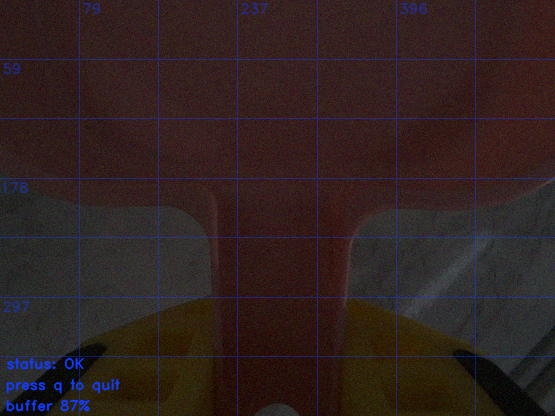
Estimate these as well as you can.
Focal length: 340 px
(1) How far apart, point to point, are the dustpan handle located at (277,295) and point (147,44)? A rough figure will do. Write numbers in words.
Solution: Three inches
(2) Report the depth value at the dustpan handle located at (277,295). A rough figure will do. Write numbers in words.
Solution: Three inches
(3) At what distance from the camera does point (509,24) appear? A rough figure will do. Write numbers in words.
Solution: Three inches
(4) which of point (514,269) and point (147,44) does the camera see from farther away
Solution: Point (514,269)
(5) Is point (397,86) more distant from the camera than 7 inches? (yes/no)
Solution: No
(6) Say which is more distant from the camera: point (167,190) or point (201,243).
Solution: Point (201,243)
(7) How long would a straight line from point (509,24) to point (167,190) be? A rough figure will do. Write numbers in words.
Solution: Four inches
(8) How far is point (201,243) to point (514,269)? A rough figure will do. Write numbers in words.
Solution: Ten inches
